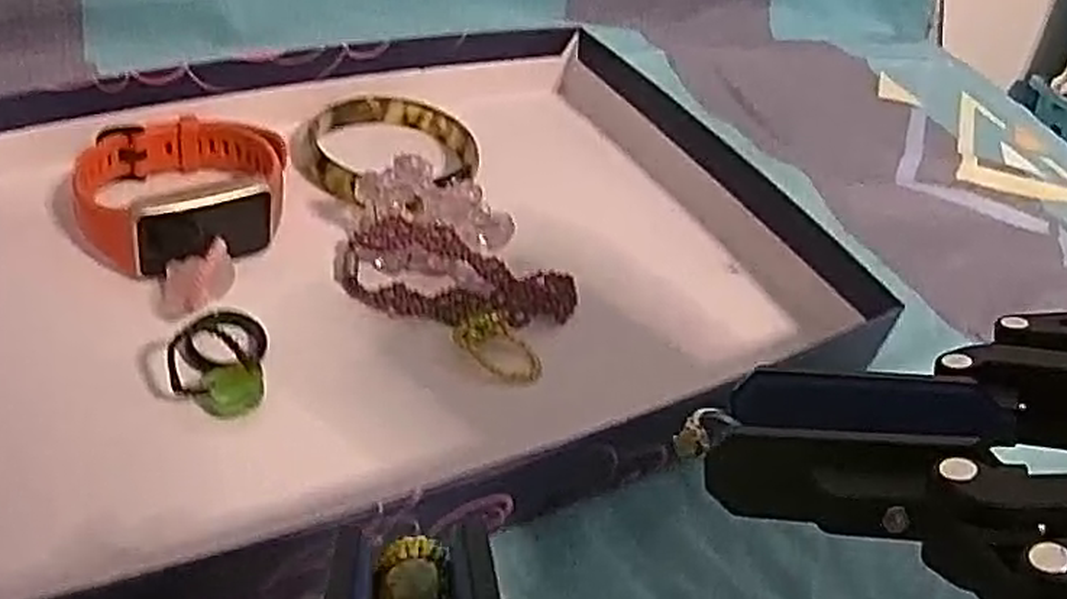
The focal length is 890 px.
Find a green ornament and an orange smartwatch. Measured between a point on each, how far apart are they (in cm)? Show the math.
Green ornament: at (238, 385), depth: about 21.9 cm
Orange smartwatch: at (142, 235), depth: about 23.8 cm
Offset in the image plane: about 5.1 cm
Depth offset = 23.8 - 21.9 = 1.9 cm
Straight-line distance = sqrt(offset in the image plane^2 + depth offset^2) = sqrt(5.1^2 + 1.9^2) = 5.4 cm
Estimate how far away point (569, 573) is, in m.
0.201
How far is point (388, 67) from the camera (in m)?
0.327
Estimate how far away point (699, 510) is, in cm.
22.0
